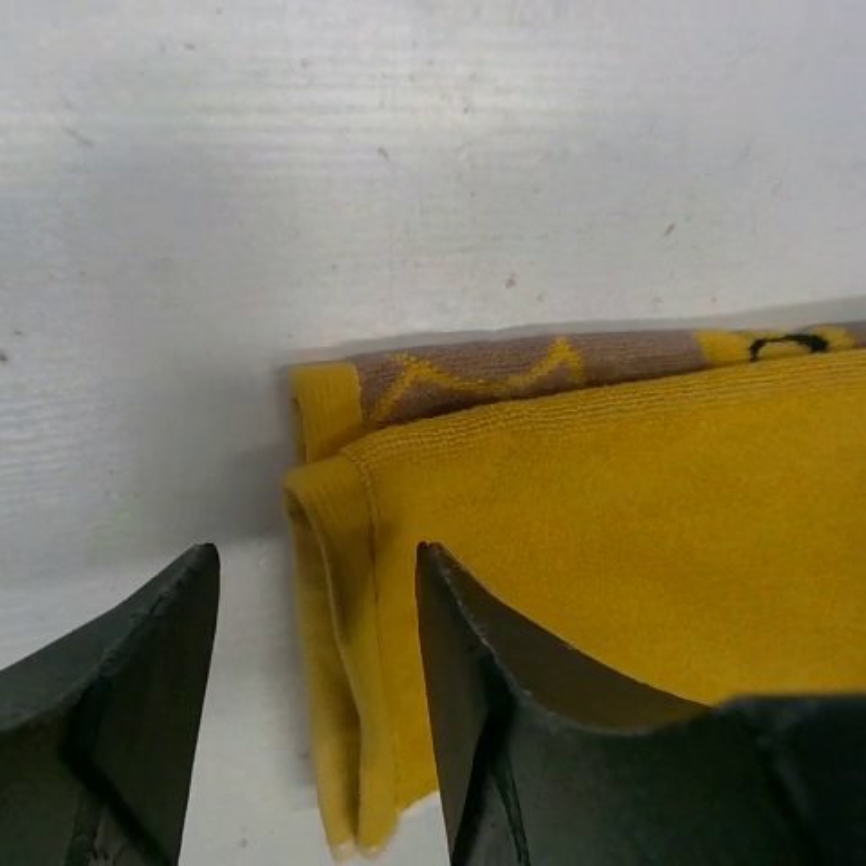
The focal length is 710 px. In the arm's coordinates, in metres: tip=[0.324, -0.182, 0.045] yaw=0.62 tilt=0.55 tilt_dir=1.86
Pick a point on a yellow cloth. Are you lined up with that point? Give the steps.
Yellow cloth: at (709, 531)
Where the gripper would land: (313, 535)
Offset right in the image: about 0.112 m
Offset up in the image: about -0.015 m
Image right, in the arm's axes = (cos(yaw), sin(yaw)) = (cos(0.62), sin(0.62)) = (0.814, 0.581)
Image up, in the arm's axes = (-sin(yaw), cos(yaw)) = (-0.581, 0.814)
Move = offset right * image right + offset up * image up = 0.112 * (0.814, 0.581) + (-0.015) * (-0.581, 0.814) = (0.100, 0.053) m
Goal = tip + move = (0.324, -0.182) + (0.100, 0.053) = (0.424, -0.129) m
Length of the move = sqrt(0.100^2 + 0.053^2) = 0.113 m
Lined up (within 0.02 m)? 0.113 >= 0.02, so no
